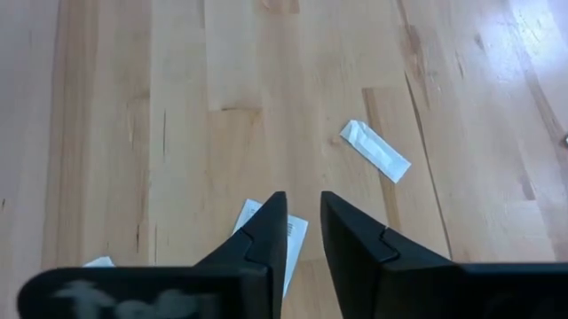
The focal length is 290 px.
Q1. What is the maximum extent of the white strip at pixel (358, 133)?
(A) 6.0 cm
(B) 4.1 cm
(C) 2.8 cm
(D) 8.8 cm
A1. A

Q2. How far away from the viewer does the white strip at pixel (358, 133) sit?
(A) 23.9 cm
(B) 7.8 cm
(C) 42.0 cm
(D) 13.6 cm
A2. A

